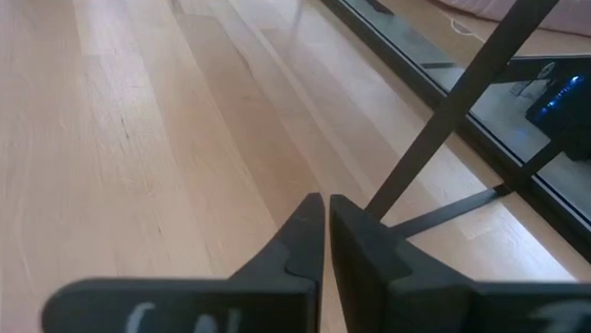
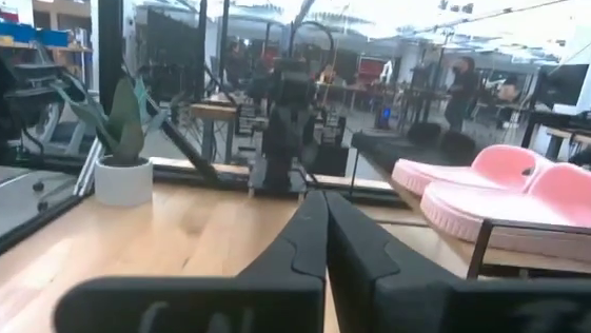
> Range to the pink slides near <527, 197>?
34.3cm
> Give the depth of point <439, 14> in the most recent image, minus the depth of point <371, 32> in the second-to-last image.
325.8cm
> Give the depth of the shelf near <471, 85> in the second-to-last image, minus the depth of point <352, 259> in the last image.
5.4cm
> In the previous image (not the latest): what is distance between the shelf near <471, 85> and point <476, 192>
21.4cm
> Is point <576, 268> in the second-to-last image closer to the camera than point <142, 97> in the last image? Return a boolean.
true
